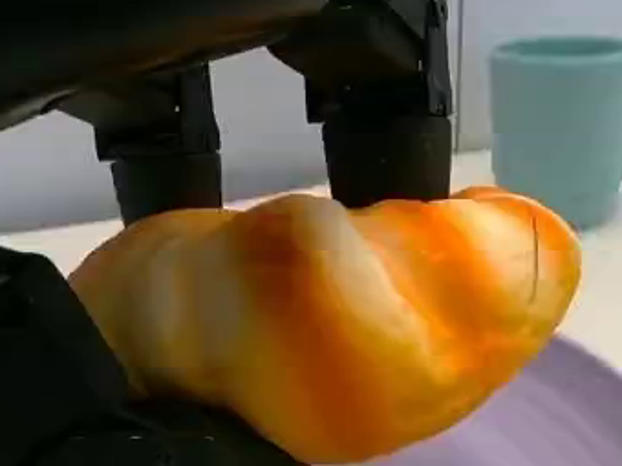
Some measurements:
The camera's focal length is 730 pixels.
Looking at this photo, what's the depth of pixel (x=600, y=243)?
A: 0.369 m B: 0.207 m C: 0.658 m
A
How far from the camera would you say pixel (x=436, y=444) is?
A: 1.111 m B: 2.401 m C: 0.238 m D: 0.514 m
C
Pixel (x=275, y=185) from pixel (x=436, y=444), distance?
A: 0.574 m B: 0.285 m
B
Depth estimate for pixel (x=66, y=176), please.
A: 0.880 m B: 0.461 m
B
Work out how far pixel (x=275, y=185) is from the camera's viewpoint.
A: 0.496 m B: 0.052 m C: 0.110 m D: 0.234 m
A
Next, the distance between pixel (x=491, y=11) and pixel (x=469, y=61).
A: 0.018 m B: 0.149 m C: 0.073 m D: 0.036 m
D
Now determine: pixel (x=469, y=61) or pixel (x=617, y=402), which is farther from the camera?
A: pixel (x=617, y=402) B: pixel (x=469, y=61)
B
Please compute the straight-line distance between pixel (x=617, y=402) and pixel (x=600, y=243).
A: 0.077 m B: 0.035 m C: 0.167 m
C
